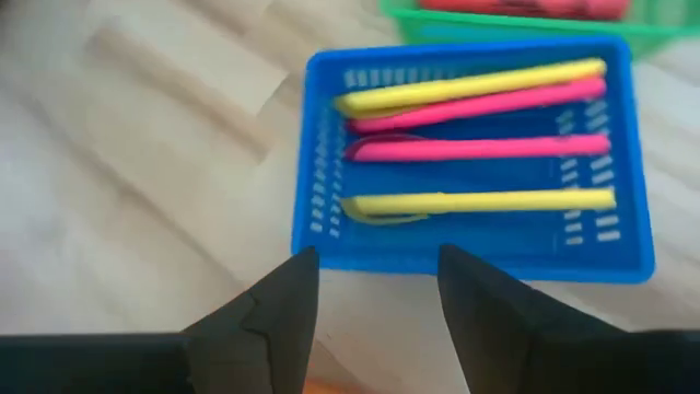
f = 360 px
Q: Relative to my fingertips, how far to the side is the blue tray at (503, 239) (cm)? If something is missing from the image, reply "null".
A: right 7.9 cm
